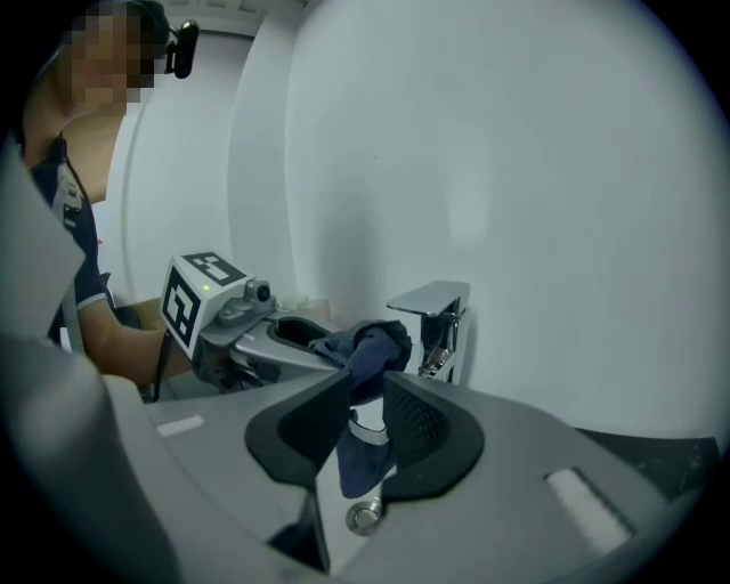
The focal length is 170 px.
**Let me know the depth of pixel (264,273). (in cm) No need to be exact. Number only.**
50

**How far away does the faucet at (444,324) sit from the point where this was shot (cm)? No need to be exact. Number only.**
16

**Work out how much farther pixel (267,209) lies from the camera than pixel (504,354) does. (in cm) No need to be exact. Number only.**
30

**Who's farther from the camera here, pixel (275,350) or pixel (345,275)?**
pixel (345,275)

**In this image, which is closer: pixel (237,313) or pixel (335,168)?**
pixel (237,313)

